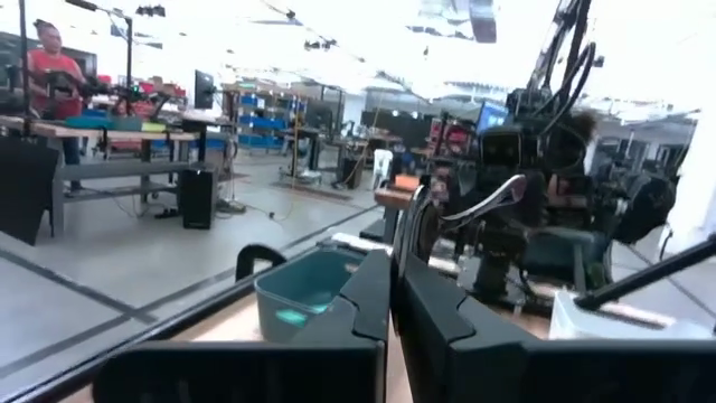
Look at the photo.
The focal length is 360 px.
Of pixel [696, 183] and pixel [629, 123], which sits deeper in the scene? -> pixel [629, 123]
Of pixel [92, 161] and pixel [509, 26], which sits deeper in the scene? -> pixel [509, 26]
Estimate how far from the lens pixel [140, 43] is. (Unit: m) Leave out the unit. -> 4.24
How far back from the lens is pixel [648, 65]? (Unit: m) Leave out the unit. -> 3.99
